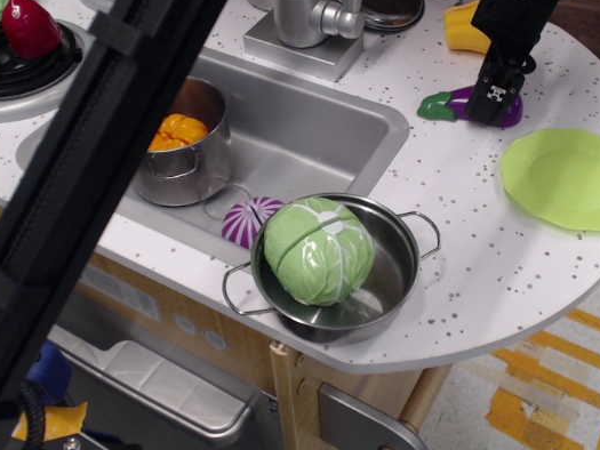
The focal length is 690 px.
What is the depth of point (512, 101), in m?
0.489
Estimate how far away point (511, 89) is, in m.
0.483
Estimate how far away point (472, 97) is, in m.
0.502
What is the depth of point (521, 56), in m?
0.473
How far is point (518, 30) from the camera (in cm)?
48.3
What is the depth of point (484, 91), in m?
0.492
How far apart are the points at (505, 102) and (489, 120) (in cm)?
2.8
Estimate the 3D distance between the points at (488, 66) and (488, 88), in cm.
1.6
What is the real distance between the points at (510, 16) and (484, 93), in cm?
5.5
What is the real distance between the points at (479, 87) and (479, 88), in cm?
0.1
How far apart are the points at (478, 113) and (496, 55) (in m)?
0.063
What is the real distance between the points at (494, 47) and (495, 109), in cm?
6.5
